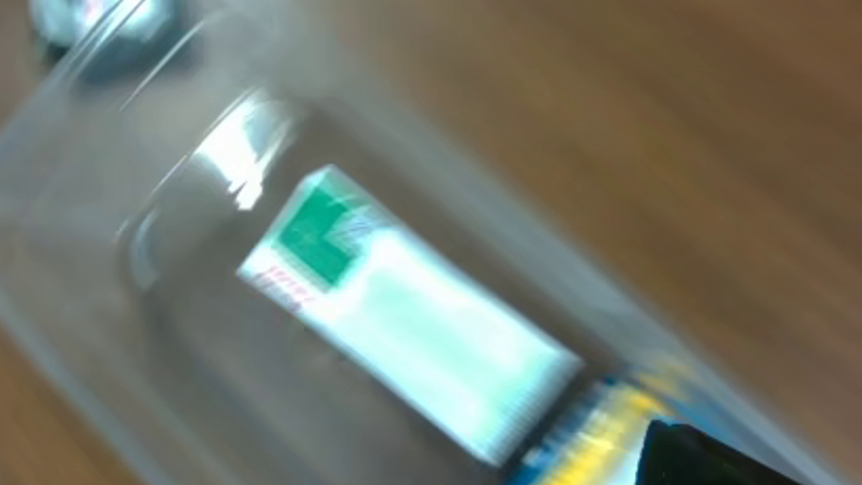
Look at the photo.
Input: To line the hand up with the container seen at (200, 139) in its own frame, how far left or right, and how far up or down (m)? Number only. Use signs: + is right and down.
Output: -0.062, 0.032
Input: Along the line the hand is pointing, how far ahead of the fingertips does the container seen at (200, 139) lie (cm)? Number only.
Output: 22.5
